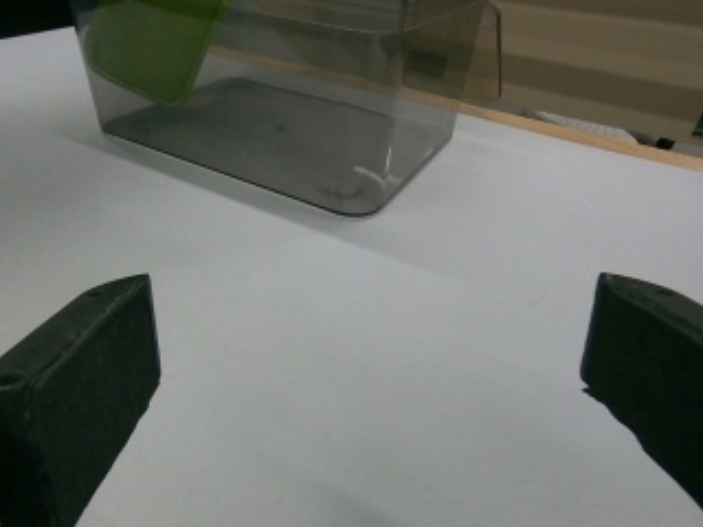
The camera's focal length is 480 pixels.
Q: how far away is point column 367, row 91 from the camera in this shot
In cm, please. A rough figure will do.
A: 23cm
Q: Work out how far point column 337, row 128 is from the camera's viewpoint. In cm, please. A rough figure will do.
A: 24cm
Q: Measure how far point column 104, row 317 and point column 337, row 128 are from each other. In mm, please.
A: 184mm
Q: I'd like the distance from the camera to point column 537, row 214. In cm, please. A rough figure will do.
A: 29cm
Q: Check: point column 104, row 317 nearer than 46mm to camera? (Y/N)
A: N
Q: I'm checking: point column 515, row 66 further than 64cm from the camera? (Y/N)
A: Y
